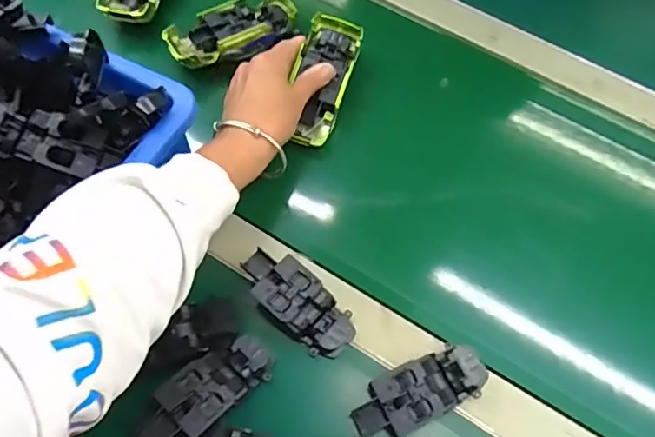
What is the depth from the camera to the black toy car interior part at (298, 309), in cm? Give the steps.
Edge pixels: (250, 255), (344, 347)
Actual size across the view ≈ 10.2 cm
Size in the image = √((344 − 250)² + (347 − 255)²) = 132 px
Focal length ≈ 500 px
Distance from the camera = focal length × actual size / size in the image = 500 × 10.2 / 132 = 38.6 cm
